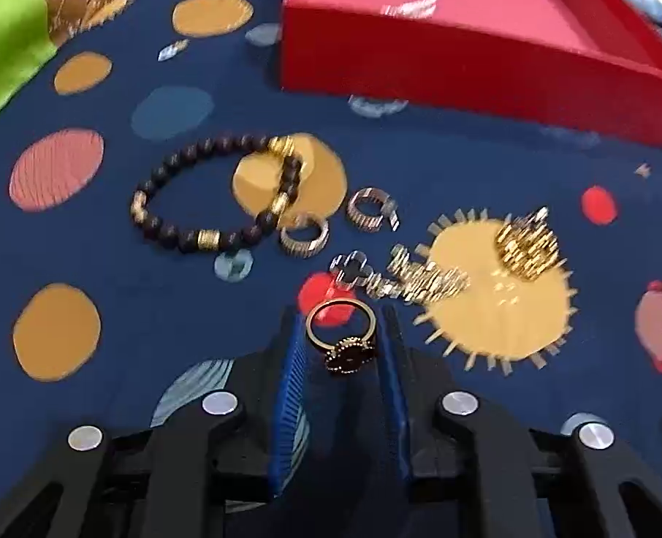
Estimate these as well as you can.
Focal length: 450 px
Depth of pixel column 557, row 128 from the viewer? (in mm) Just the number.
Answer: 210
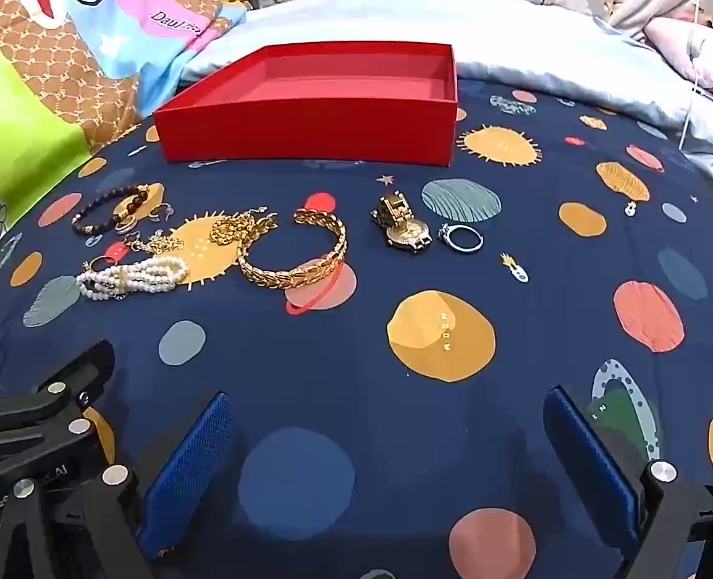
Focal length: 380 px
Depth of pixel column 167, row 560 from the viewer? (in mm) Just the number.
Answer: 98
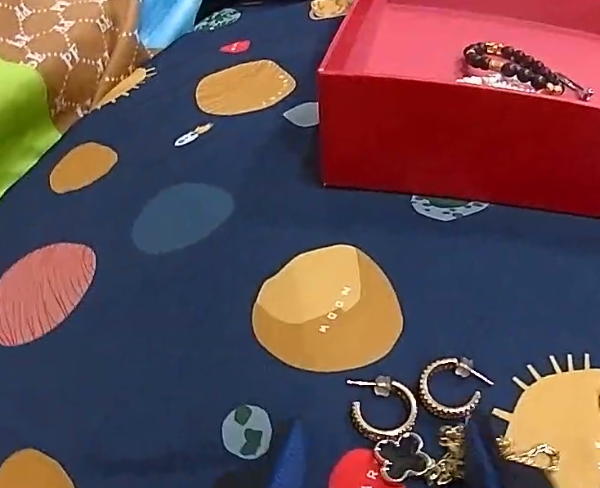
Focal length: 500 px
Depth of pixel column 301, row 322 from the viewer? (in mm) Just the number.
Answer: 149
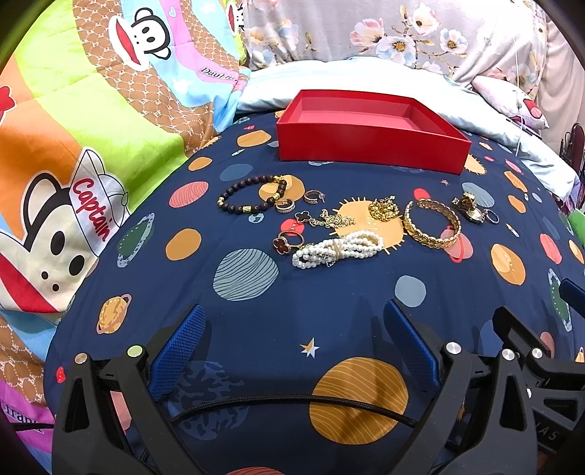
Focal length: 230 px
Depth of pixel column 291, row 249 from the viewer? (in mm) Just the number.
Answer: 167
